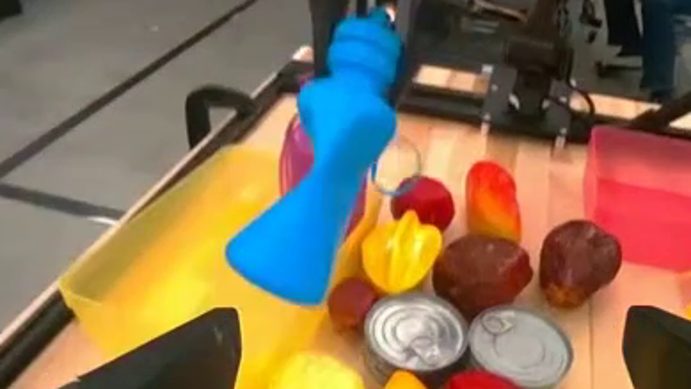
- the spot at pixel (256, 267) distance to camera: 32.7 centimetres
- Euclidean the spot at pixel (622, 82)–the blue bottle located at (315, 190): 291.5 centimetres
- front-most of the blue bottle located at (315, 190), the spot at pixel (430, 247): the blue bottle located at (315, 190)
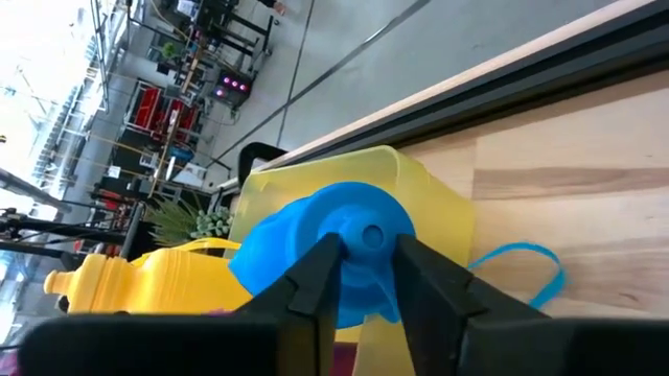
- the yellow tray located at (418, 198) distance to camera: 18.1 centimetres
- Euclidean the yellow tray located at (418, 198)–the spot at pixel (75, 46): 562.7 centimetres
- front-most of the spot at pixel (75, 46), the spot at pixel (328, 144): the spot at pixel (328, 144)
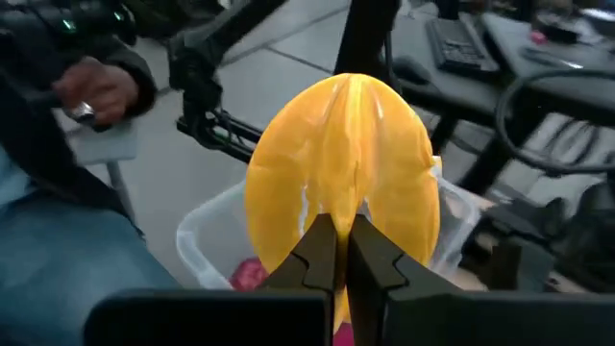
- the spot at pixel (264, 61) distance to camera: 292.3 centimetres
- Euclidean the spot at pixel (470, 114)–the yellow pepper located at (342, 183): 73.8 centimetres
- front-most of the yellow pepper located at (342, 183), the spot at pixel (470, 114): the yellow pepper located at (342, 183)
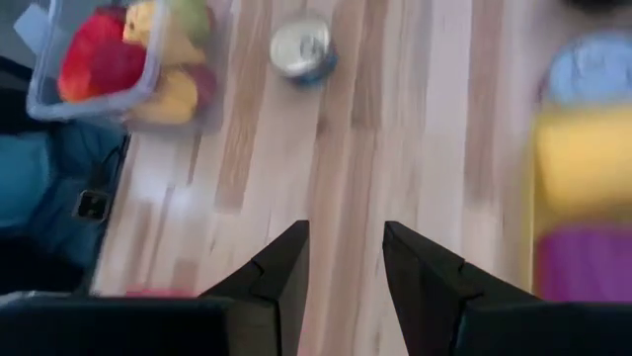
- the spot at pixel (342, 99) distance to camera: 40.8 centimetres
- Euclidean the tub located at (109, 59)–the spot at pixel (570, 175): 42.8 centimetres
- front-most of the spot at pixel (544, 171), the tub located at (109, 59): the spot at pixel (544, 171)
